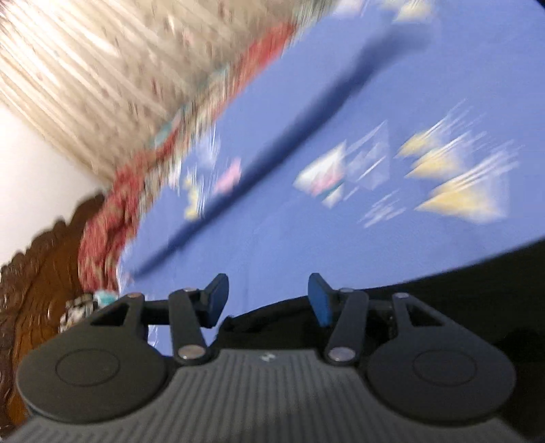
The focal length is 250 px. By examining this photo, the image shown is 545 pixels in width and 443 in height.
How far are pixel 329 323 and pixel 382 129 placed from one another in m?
0.245

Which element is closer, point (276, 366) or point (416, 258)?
point (276, 366)

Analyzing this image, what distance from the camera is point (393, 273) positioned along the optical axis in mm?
164

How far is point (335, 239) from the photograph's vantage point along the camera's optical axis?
0.231 metres

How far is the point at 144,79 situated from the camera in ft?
3.322

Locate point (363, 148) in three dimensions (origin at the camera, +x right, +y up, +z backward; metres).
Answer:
(0.110, 0.079, -0.268)

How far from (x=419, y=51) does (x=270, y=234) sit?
0.338 metres

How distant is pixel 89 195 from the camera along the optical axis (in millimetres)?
1307

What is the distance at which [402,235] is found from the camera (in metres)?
0.175

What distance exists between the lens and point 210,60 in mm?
982

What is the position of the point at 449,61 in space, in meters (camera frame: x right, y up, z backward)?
(0.225, 0.192, -0.205)

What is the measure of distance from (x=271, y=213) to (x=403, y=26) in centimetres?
35.0

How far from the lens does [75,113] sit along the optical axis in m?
1.100

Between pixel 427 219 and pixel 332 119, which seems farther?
pixel 332 119

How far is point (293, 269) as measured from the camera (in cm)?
25.8

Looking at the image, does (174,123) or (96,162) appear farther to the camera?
(96,162)

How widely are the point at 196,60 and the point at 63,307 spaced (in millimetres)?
1304
